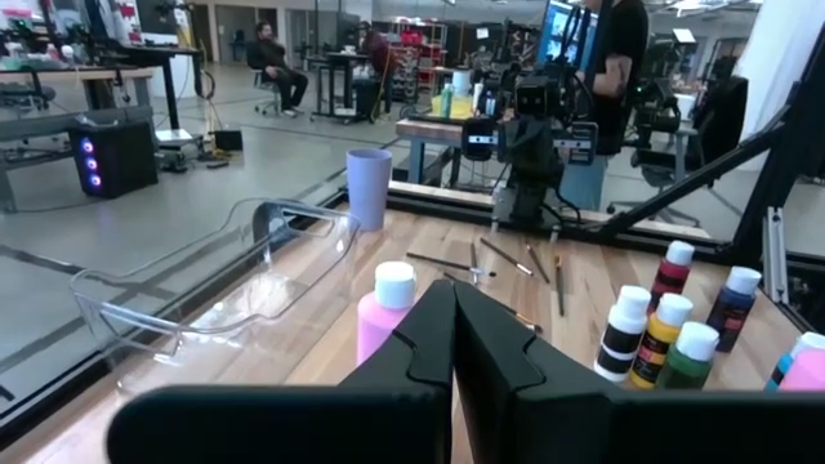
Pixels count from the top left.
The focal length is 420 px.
please estimate depth for the paint bottle @ column 737, row 294
Measure in inches. Leave out the unit.
18.1
Tell me if the white cap @ column 393, row 271 would slide into a 0.52 in opening without touching the sides. Write 1 for yes and 0 for no.
0
I'd like the distance from the camera to the pink bottle @ column 384, row 304. Measure in inches. Leave out the unit.
10.9
